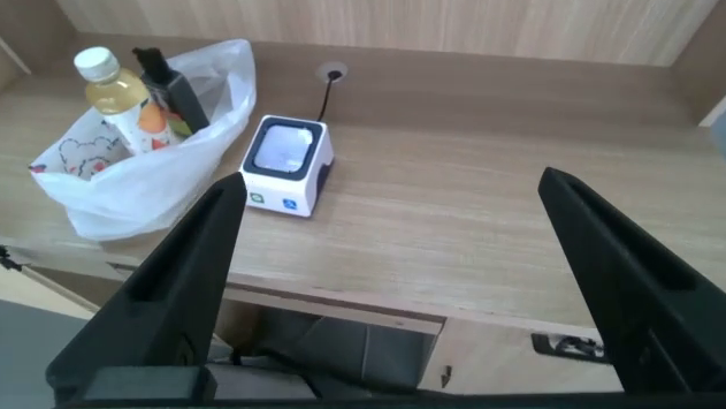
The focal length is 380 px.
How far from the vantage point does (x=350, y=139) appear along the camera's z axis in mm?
553

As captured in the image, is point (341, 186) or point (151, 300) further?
point (341, 186)

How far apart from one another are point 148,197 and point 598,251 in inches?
18.84

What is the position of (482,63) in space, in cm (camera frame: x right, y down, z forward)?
(20.7, -24.3, 64.6)

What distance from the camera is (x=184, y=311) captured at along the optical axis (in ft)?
0.264

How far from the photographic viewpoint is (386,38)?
2.167 ft

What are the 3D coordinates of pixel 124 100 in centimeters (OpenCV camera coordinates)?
(-28.1, -12.2, 43.8)

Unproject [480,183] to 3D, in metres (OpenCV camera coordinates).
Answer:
(0.154, -0.027, 0.494)

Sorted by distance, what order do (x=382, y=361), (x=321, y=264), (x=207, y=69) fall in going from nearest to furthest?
(x=321, y=264) → (x=207, y=69) → (x=382, y=361)

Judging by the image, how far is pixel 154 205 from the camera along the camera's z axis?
45.9 cm

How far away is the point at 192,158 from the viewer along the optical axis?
0.487 meters

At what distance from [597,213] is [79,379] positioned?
12.0cm

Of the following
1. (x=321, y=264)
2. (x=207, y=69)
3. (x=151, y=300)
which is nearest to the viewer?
(x=151, y=300)

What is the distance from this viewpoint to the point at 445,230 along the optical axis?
45.4cm

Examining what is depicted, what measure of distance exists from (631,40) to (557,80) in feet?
0.386

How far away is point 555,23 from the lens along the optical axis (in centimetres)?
58.7

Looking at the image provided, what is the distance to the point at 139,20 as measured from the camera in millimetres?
722

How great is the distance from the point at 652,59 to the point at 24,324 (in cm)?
172.3

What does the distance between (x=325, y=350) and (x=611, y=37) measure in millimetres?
945

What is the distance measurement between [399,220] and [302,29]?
1.399 feet

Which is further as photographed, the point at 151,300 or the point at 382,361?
the point at 382,361

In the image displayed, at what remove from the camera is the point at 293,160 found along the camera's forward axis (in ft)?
1.506

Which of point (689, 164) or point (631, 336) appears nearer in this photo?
point (631, 336)
